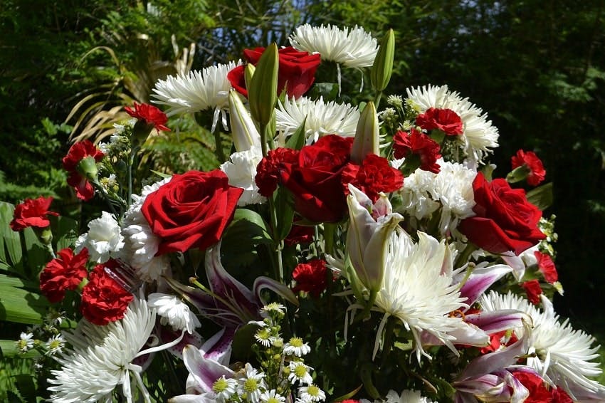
Depth to the red rose bud at pixel (191, 210), please. Answer in centimetres. Answer: Around 93.4 cm.
What's the depth to the pink stargazer lily at pixel (228, 293) (centimetres)? Answer: It's roughly 96.0 cm from the lens.
What's the depth of the lily bud at pixel (369, 237) in this frame (centimetres)? Answer: 87.2 cm, roughly.
What's the camera depth reading for the white chrysanthemum at pixel (420, 289) (centimetres)? Answer: Approximately 89.4 cm.
How far away from the viewer does the spot at (367, 285) sit (centimetres)? Answer: It's about 88.7 cm away.
I'd like the distance from the camera to the spot at (357, 188). Answer in centimetres. Answer: It's 90.0 cm away.
How far is the spot at (306, 306) from where the picture was taken (centimetres)? Answer: Depth: 96.8 cm.
From the camera, how far is the spot at (399, 248) (centimetres)? Answer: Its depth is about 90.2 cm.
